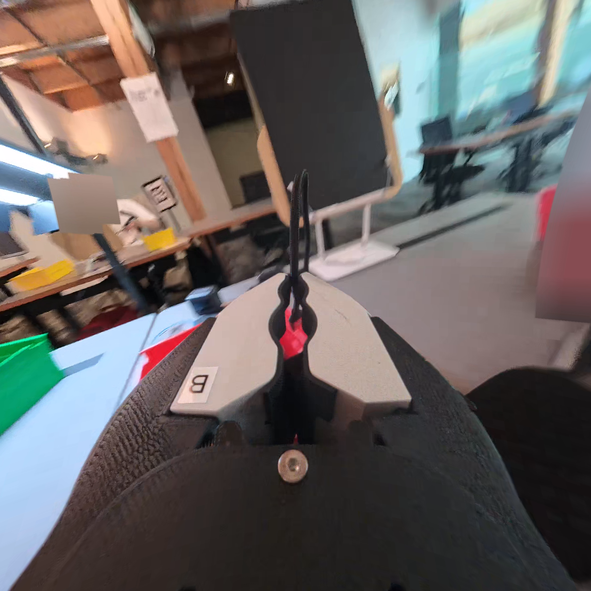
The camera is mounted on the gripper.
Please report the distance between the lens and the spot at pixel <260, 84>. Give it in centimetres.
~54.5 centimetres

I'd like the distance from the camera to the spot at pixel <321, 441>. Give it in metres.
~0.271 metres

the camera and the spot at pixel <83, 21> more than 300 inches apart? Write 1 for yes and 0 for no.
0

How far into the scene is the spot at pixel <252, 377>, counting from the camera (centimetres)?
~7.2 centimetres

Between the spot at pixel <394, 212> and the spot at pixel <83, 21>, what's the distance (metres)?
~4.667 metres

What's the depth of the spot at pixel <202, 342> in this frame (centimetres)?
~8.4 centimetres

